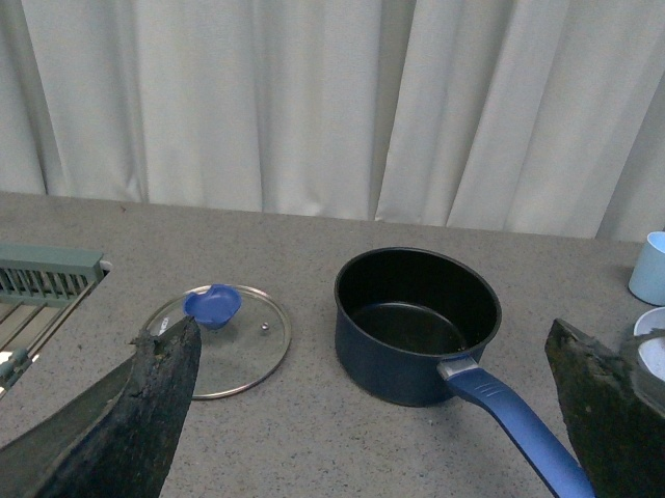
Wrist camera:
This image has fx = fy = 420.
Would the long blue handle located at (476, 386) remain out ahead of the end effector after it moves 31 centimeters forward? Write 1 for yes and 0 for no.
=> 0
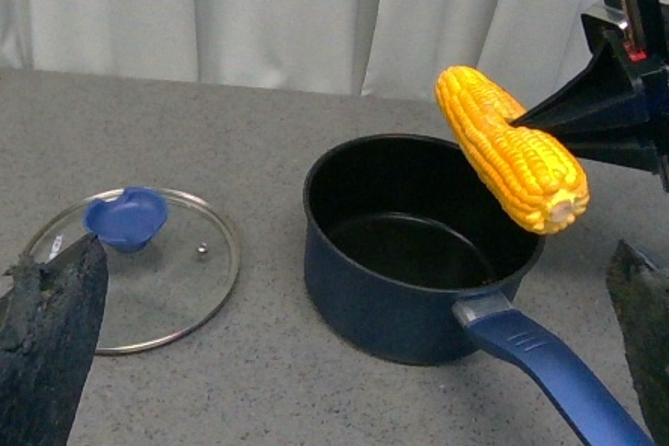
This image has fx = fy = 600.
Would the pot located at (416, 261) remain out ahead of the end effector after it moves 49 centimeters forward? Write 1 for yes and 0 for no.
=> 0
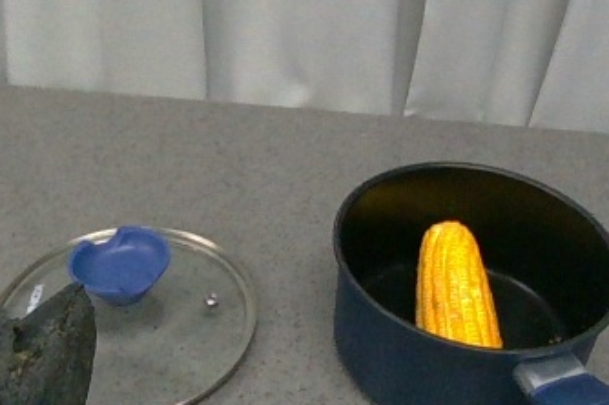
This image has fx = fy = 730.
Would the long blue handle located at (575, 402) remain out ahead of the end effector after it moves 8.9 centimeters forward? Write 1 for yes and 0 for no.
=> 1
